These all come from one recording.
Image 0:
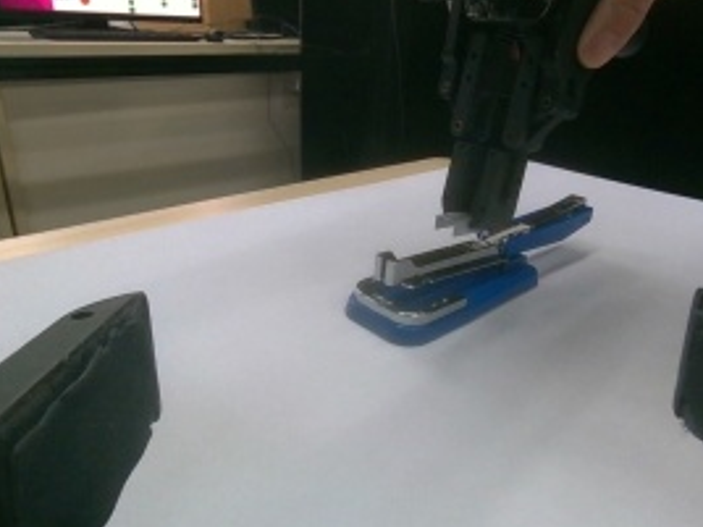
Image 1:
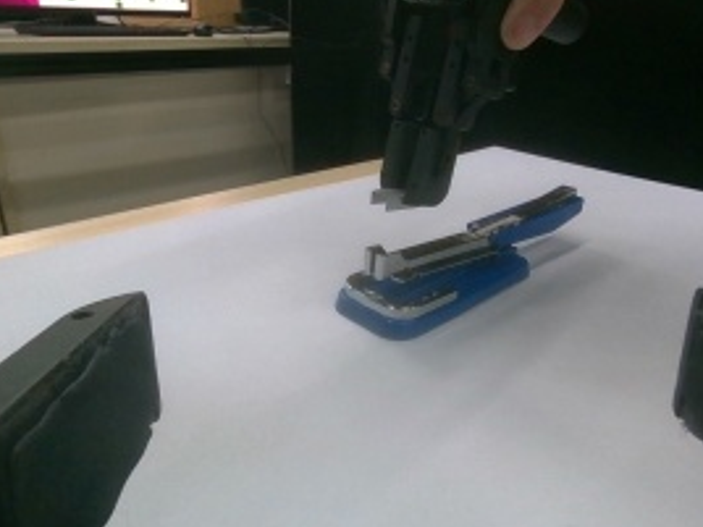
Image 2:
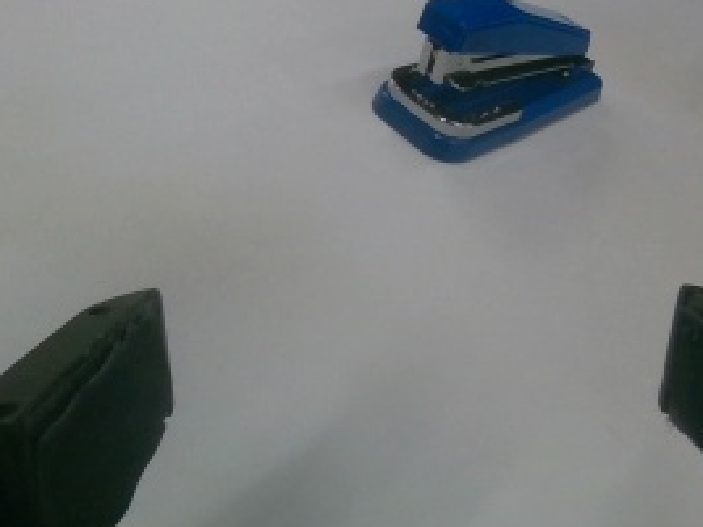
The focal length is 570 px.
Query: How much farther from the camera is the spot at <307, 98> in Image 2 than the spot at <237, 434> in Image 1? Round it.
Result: 0.04 m
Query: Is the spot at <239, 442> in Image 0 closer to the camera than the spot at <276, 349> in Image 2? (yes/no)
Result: no
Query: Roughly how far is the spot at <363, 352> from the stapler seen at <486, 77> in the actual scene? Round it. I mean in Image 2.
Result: 0.15 m
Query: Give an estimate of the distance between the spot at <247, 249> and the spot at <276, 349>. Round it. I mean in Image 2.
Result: 0.04 m
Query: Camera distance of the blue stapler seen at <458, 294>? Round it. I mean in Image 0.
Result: 0.32 m
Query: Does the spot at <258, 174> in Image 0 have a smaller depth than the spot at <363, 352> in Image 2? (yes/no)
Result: no
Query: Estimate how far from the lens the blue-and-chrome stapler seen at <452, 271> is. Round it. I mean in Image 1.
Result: 0.34 m
